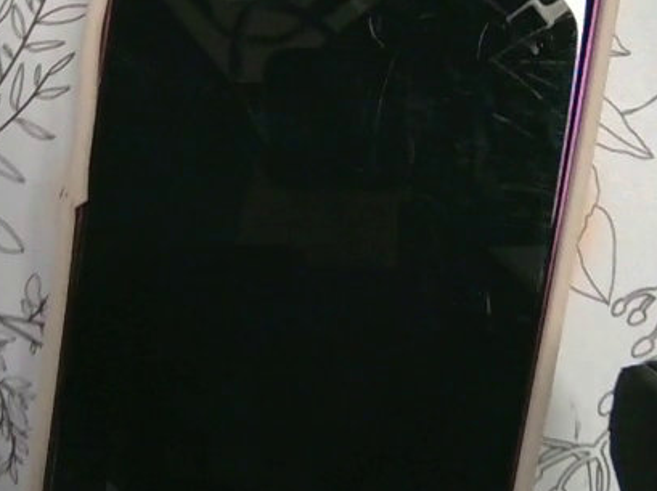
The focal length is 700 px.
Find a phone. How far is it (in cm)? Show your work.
Pixel: (350, 34)
Opposite edges: (77, 131), (583, 201)
Apparent span = √((583 − 77)² + (201 − 131)²) = 511 px
Real span ≈ 7.6 cm
Depth = focal length × real span / apparent span = 700 × 7.6 / 511 = 10.4 cm
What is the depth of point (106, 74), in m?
0.103
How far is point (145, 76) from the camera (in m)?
0.103
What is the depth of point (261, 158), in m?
0.104
